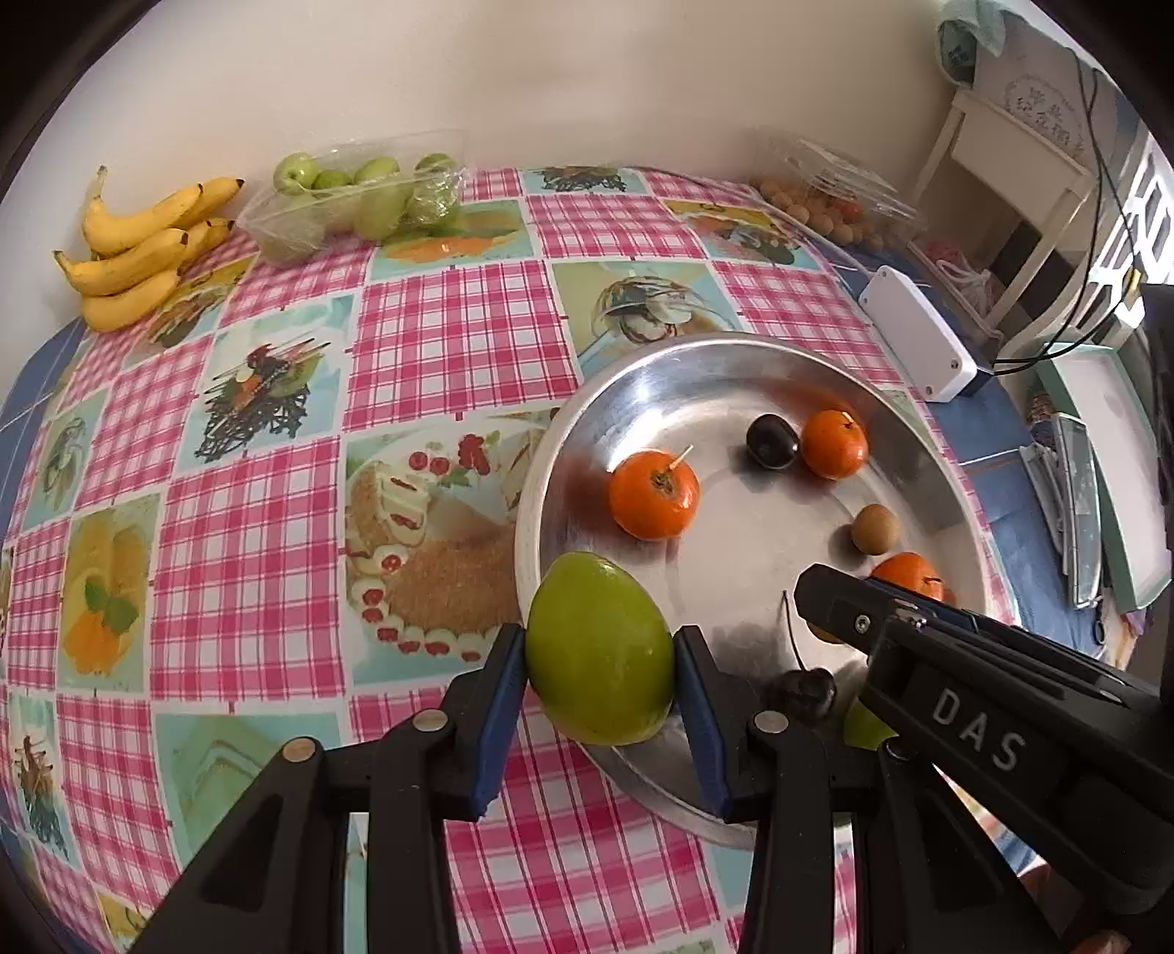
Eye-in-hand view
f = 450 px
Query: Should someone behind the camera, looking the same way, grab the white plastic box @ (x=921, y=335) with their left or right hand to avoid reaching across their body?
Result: right
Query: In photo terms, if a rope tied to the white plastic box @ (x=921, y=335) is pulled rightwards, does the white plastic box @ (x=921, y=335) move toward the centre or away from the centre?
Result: away from the centre
